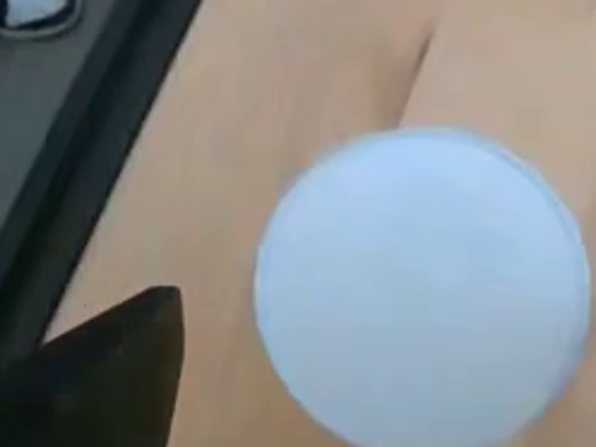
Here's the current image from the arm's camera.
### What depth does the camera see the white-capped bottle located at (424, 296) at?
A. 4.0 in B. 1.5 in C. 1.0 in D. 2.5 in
A.

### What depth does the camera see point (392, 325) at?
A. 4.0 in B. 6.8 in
A.

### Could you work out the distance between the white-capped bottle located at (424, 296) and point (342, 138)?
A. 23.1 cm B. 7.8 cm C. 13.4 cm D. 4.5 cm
B.

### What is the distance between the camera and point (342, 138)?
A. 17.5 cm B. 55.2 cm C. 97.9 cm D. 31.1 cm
A.

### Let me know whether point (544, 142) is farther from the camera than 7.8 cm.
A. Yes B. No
A.

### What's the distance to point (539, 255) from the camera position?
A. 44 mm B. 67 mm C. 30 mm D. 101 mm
D.

